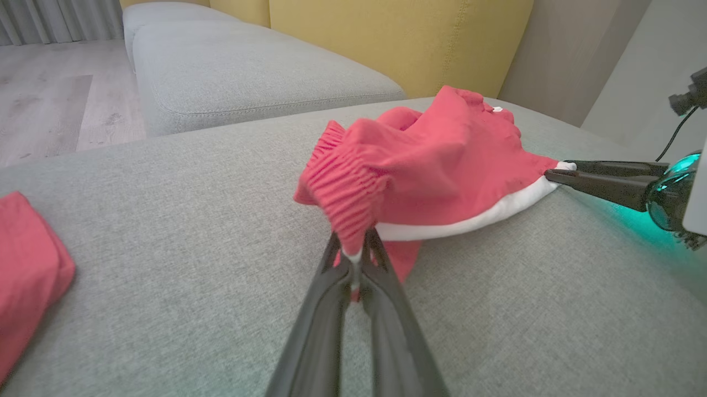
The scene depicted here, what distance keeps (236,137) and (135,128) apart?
112.2cm

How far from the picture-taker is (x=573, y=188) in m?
0.240

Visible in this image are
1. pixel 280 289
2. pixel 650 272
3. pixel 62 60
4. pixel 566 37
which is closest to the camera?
pixel 280 289

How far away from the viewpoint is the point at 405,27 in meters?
0.679

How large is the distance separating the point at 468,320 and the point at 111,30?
361.1 centimetres

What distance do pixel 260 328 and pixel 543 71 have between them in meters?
0.940

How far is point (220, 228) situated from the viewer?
0.536ft

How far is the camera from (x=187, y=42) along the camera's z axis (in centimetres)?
69.9

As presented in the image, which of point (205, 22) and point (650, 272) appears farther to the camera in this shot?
point (205, 22)

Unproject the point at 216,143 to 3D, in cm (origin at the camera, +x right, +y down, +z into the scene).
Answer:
(-12.6, -6.3, 24.7)

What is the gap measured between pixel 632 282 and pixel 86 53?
3031mm

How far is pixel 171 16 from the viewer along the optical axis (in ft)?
4.048

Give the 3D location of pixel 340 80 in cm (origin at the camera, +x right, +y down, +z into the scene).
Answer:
(-2.9, -28.7, 58.6)

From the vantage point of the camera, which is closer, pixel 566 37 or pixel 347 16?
pixel 566 37

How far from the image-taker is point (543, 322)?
14.3cm

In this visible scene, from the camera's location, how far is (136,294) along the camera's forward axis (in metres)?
0.126

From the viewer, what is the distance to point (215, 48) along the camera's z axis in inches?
25.07

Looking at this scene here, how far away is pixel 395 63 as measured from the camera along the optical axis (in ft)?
2.404

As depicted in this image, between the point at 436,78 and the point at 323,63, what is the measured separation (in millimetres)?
279

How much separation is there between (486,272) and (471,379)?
0.066 m

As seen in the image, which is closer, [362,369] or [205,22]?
[362,369]

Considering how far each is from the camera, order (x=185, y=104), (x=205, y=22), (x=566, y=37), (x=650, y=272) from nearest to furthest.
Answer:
(x=650, y=272), (x=185, y=104), (x=566, y=37), (x=205, y=22)

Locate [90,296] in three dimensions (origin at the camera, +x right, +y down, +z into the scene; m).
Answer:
(-0.124, 0.040, 0.122)
